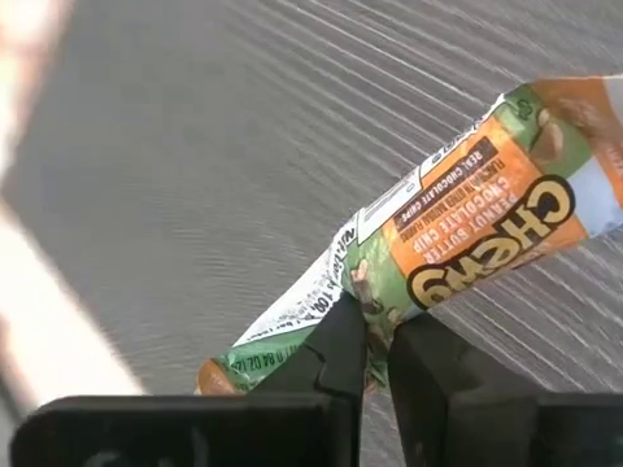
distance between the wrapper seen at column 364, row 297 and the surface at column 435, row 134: 11 cm
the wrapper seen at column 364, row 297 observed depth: 9 cm
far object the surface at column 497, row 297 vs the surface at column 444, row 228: the surface at column 497, row 297
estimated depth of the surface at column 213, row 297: 24 cm
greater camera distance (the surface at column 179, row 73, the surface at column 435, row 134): the surface at column 179, row 73
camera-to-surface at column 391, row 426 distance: 19 cm
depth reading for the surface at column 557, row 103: 7 cm
